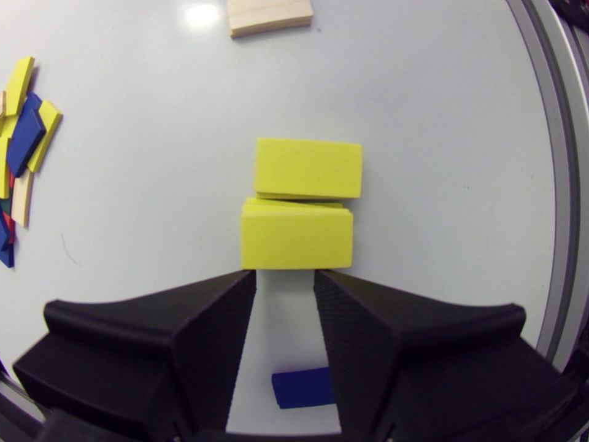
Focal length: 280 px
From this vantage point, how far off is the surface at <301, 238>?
4.3 inches.
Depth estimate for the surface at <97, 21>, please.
4.1 inches.
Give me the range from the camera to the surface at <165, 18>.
4.2 inches.
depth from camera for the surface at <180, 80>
4.5 inches.
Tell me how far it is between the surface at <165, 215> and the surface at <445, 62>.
6.4 inches.
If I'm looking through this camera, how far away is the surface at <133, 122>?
4.6 inches.
